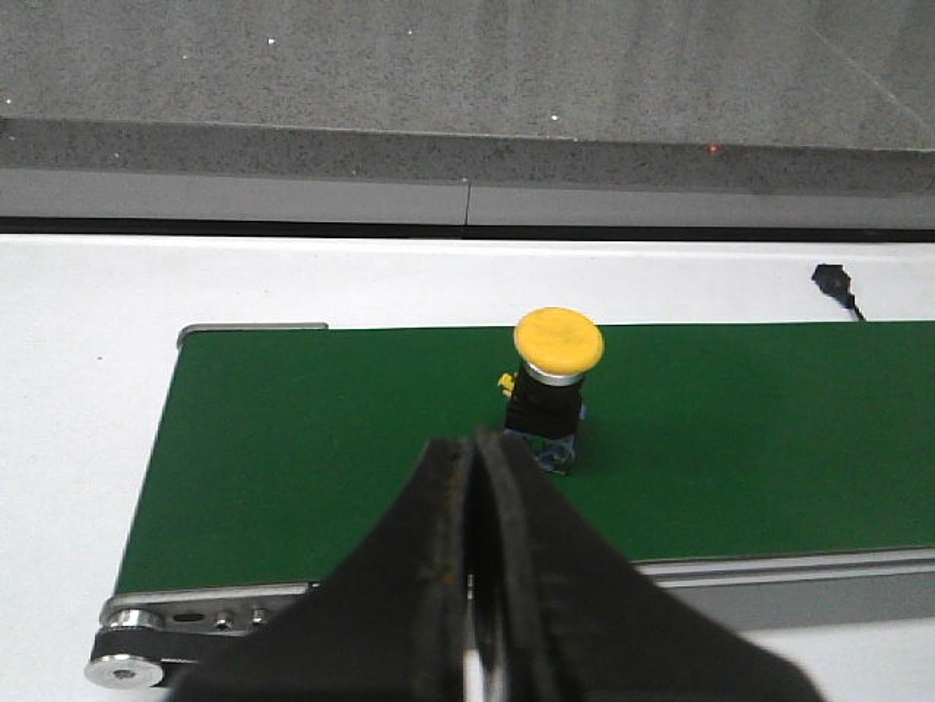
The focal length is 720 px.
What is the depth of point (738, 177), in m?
0.56
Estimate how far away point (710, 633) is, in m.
0.06
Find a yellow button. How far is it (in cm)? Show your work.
Position in the image: (557, 340)
Edges: (514, 341), (602, 341)
Size in pixels = 602 - 514 = 88 px
Actual size: about 3.7 cm
Distance = focal length * actual size / size in pixels = 720 * 3.7 / 88 = 30.3 cm
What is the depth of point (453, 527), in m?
0.08
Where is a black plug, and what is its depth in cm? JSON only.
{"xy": [829, 277], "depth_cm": 58.2}
